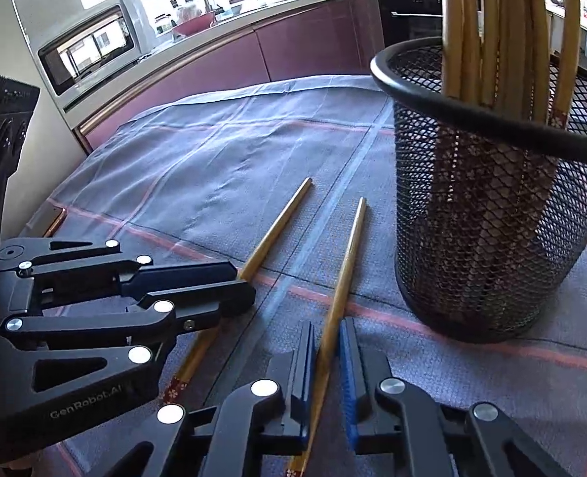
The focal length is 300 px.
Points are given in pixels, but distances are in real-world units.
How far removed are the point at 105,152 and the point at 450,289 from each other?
1.523 ft

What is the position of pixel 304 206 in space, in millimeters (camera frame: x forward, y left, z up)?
(186, -7, 20)

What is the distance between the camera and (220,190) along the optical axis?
222 millimetres

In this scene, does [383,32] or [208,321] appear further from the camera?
[383,32]

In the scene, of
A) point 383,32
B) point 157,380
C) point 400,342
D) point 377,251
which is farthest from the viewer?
point 383,32

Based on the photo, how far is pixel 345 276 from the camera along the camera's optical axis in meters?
0.140

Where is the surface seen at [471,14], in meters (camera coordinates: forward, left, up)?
(0.077, -0.064, 0.088)

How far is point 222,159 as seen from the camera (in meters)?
0.252

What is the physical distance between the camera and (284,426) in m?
0.066

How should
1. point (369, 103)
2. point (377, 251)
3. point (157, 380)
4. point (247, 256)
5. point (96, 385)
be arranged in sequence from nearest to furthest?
point (96, 385)
point (157, 380)
point (377, 251)
point (247, 256)
point (369, 103)

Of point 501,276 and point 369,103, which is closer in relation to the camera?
point 501,276

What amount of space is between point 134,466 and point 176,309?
0.071m

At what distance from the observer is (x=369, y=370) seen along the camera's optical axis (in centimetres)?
8.5

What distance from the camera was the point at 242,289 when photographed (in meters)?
0.139

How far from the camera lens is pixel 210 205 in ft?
0.698

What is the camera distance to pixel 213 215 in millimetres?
204

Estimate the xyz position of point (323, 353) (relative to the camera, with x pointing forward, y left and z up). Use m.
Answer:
(0.117, -0.012, -0.047)

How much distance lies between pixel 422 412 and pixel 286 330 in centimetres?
7.9

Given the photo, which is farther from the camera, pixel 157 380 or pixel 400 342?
pixel 400 342

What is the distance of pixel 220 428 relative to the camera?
61 millimetres

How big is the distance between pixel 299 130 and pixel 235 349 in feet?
0.621

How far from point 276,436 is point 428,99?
0.084 meters

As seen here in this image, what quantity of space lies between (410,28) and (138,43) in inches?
74.95
